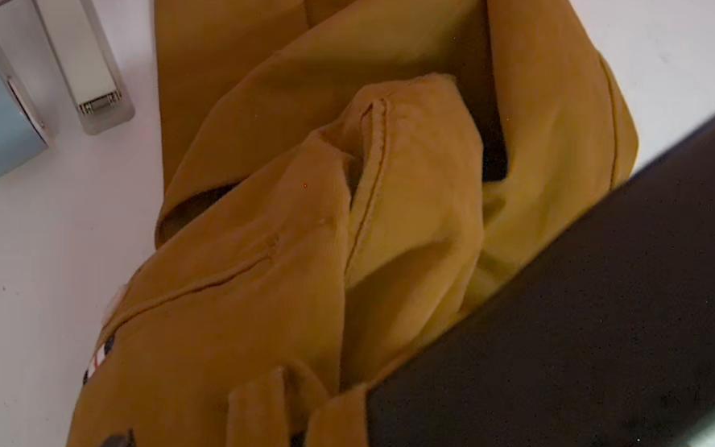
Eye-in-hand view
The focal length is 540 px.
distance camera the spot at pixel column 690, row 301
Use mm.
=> around 69 mm
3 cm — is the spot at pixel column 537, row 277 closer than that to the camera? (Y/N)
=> N
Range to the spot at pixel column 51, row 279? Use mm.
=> around 292 mm
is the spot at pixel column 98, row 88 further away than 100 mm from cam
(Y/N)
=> Y
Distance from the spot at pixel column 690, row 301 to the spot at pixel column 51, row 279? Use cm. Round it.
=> around 31 cm
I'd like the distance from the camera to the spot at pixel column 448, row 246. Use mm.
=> around 175 mm
